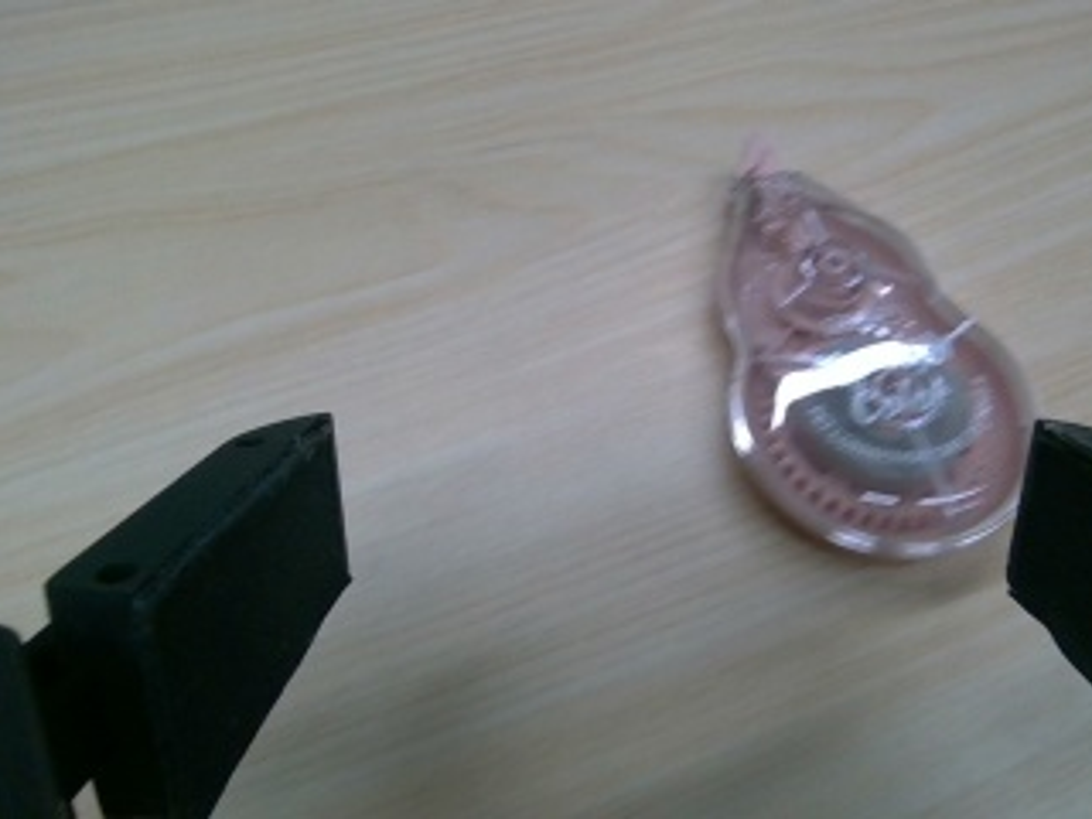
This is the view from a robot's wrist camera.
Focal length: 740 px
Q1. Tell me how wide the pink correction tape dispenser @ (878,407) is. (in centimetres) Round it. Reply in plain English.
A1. It measures about 5 centimetres.

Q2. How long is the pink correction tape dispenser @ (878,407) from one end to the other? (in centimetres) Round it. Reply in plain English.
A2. 7 centimetres end to end.

